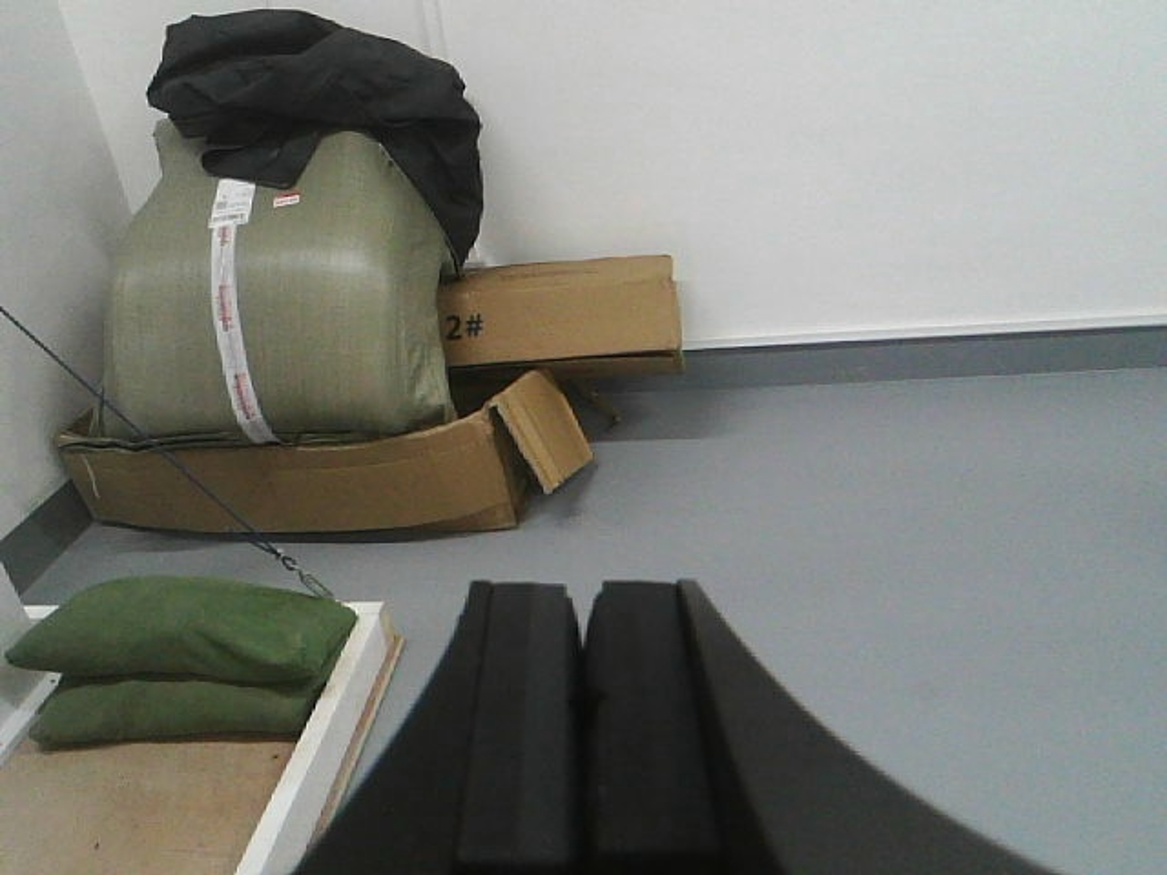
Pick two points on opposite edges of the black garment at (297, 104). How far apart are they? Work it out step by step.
Real size ≈ 60.7 cm
Edges: (163, 57), (479, 170)
Apparent size = sqrt((479 - 163)^2 + (170 - 57)^2) = 336 px
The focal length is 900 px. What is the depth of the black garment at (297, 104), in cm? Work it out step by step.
Depth = focal length * real size / apparent size = 900 * 60.7 / 336 = 162.6 cm
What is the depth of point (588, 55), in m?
1.82
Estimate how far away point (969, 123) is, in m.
1.80
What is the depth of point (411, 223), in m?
1.69
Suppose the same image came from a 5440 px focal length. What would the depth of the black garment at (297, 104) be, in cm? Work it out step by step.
Depth = focal length * real size / apparent size = 5440 * 60.7 / 336 = 982.8 cm
